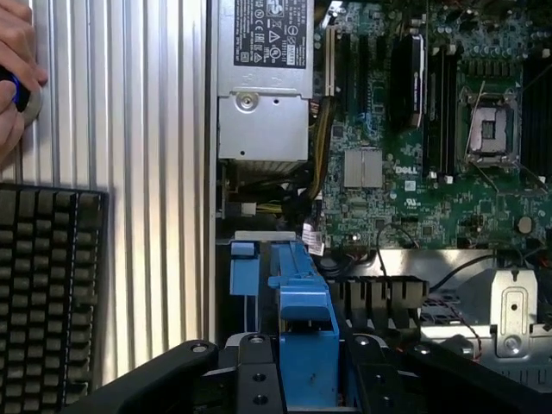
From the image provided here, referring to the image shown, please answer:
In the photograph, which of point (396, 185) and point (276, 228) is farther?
point (396, 185)

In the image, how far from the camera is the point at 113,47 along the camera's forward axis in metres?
0.391

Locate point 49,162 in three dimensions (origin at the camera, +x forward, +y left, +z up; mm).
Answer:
(388, 261, 56)

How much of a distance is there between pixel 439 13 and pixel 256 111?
1.003ft

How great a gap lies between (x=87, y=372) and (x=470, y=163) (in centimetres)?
49.9

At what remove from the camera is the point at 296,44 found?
0.776ft

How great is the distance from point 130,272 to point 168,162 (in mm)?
139

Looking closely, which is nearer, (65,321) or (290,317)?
(290,317)

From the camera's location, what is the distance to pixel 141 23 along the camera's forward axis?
0.393 m

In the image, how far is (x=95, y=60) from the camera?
390mm

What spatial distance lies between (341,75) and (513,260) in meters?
0.311

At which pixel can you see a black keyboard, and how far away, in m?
[47,294], 0.361 m

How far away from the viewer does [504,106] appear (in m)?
0.404

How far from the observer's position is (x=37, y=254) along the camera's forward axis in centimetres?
35.8

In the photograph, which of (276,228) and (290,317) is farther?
(276,228)

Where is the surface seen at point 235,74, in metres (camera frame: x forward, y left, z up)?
(0.234, 0.027, 0.094)

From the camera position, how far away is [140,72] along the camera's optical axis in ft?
1.297

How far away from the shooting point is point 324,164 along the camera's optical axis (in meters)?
0.313
